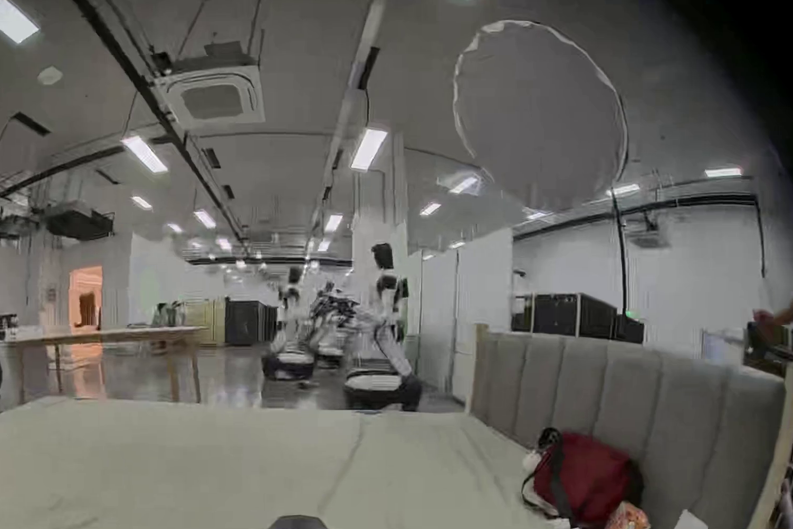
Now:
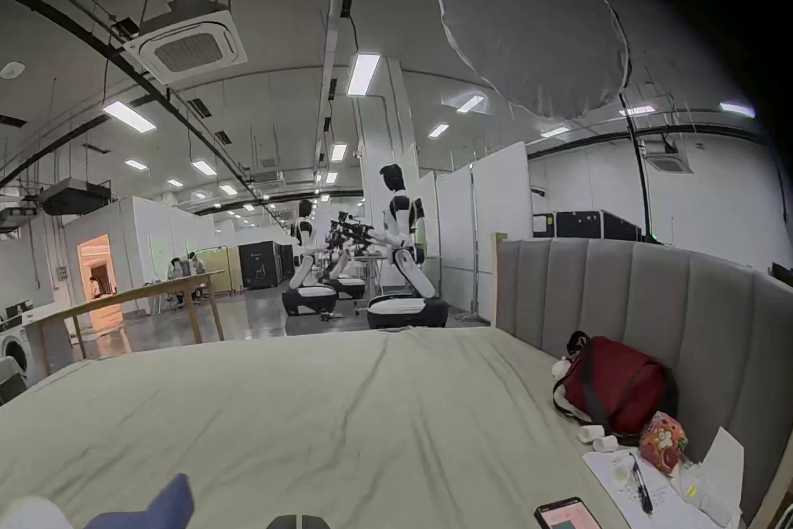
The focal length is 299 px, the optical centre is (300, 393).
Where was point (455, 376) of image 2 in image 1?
[428, 467]
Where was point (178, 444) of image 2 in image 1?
[157, 514]
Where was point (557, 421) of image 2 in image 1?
[525, 516]
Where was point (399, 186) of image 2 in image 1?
[388, 265]
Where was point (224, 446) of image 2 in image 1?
[204, 523]
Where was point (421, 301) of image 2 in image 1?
[397, 379]
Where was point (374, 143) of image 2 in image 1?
[368, 217]
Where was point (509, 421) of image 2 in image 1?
[479, 514]
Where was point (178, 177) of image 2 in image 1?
[178, 222]
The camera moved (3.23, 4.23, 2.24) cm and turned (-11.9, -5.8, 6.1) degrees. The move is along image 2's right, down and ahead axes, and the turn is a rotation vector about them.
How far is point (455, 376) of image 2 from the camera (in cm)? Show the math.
Same point in image 1: (428, 467)
Lens distortion: too large to triangulate
Depth ≈ 63.1 cm
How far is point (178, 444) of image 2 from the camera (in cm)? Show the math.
Same point in image 1: (157, 514)
Lens distortion: too large to triangulate
Depth ≈ 48.8 cm
